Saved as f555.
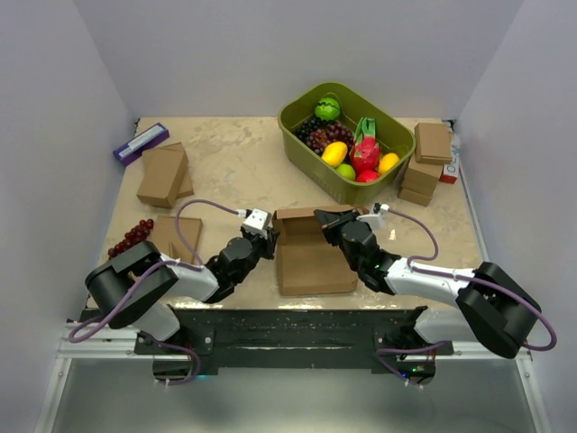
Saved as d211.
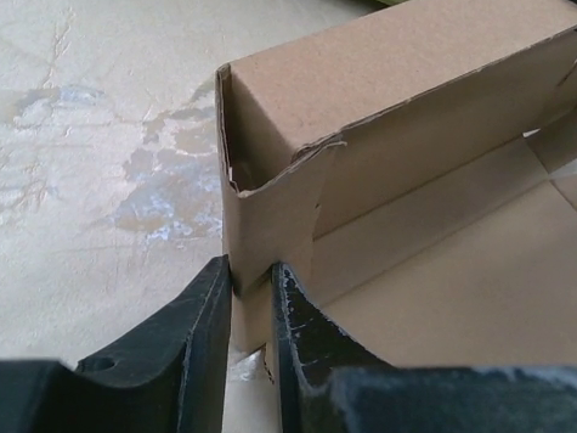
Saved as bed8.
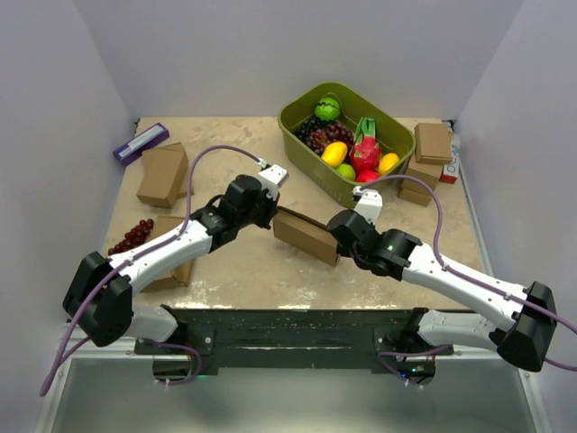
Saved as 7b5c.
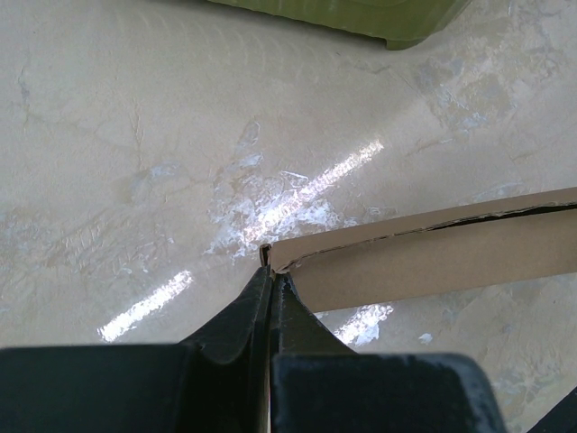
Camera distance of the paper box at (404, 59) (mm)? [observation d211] It's roughly 120 mm from the lens.
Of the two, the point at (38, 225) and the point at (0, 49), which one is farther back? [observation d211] the point at (0, 49)
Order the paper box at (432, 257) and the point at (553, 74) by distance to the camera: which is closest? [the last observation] The paper box at (432, 257) is nearer the lens.
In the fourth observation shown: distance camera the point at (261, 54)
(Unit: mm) Close to 304 mm.
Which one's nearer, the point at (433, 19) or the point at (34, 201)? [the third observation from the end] The closer one is the point at (433, 19).
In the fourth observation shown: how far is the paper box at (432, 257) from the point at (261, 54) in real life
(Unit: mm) Looks like 237 mm.
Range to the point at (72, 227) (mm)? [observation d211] The point at (72, 227) sits about 214 mm away.
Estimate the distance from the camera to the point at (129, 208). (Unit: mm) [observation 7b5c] I'd say 280 mm.
